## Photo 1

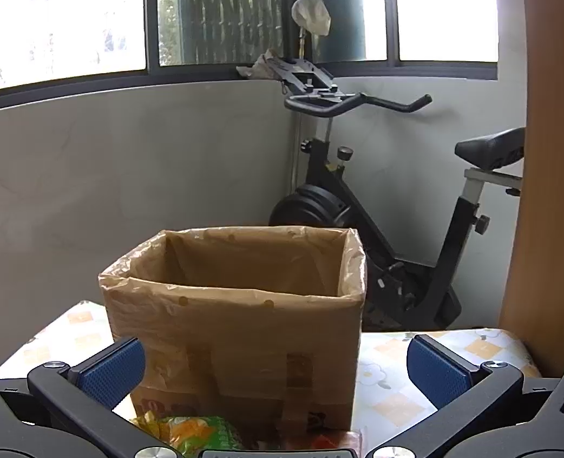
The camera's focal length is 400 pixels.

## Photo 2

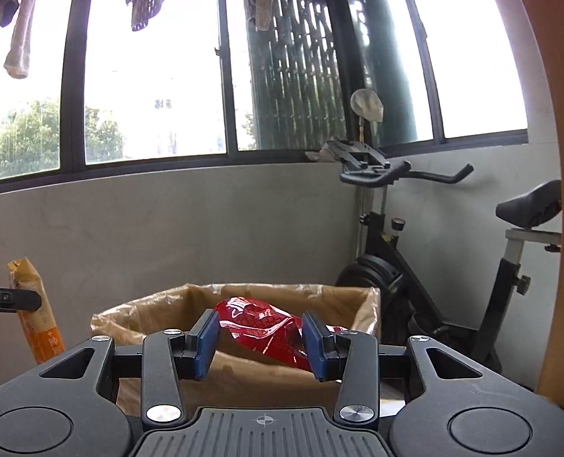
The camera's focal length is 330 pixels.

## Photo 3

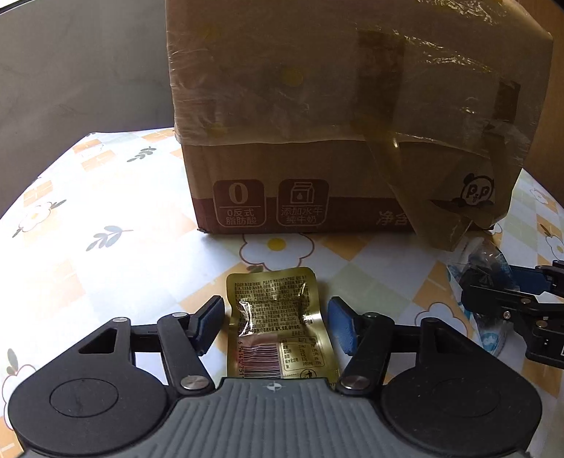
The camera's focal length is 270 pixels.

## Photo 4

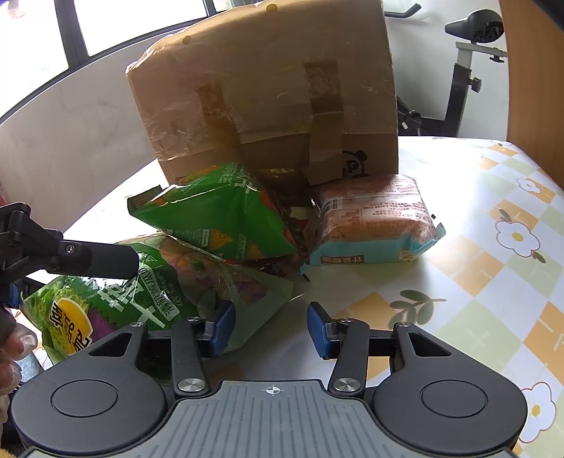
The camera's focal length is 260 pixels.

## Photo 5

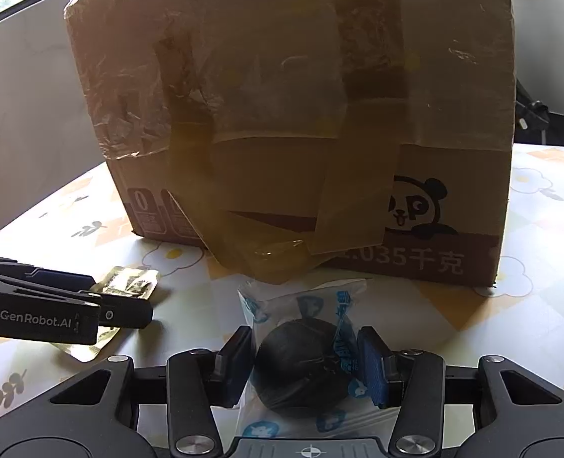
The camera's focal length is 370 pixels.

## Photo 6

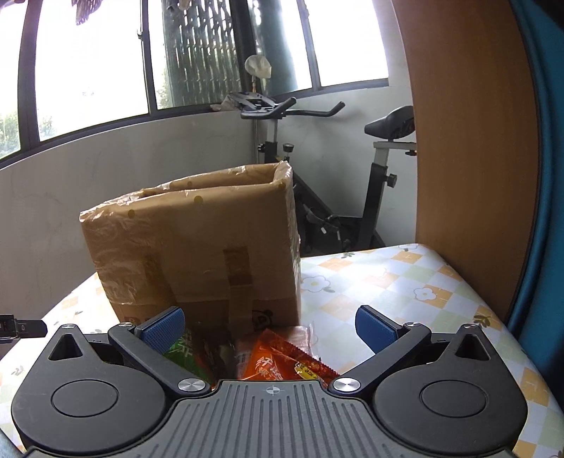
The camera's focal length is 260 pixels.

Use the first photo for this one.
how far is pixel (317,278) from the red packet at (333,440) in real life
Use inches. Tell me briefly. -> Approximately 9.2 inches.
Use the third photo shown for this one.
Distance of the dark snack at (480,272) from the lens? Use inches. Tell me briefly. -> 5.9 inches, roughly.
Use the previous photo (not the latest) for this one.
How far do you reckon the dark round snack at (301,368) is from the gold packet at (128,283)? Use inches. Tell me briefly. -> ~6.9 inches
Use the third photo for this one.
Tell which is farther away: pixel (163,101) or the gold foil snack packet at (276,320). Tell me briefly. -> Pixel (163,101), I'd say.
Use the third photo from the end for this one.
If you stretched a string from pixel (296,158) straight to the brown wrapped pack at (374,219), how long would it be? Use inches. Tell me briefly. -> Just about 4.2 inches.
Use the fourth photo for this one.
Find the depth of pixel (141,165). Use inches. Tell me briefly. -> The camera is 42.8 inches from pixel (141,165).
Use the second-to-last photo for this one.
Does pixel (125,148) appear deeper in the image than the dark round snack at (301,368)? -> yep
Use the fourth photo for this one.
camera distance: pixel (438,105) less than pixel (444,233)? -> nope
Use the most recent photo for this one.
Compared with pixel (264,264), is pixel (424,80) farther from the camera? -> yep
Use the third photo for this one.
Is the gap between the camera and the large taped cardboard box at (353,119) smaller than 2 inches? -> nope
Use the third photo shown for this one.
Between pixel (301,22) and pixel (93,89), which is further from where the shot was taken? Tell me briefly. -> My answer is pixel (93,89).
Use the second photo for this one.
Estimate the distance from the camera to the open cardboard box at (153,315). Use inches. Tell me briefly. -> About 16.1 inches.
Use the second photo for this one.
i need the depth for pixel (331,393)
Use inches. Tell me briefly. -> It's roughly 8.0 inches from the lens.
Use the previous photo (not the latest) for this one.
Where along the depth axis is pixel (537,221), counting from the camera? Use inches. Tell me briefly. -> About 8.8 inches from the camera.
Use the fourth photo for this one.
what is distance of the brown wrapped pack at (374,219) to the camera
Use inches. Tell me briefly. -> That's 7.1 inches.
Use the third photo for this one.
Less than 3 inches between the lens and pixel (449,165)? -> nope
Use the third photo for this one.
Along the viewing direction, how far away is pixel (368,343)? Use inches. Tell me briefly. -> I'd estimate 3.1 inches.
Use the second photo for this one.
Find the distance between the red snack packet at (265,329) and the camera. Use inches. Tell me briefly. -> It's 5.2 inches away.
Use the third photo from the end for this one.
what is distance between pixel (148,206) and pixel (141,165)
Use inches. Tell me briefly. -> Just about 44.0 inches.
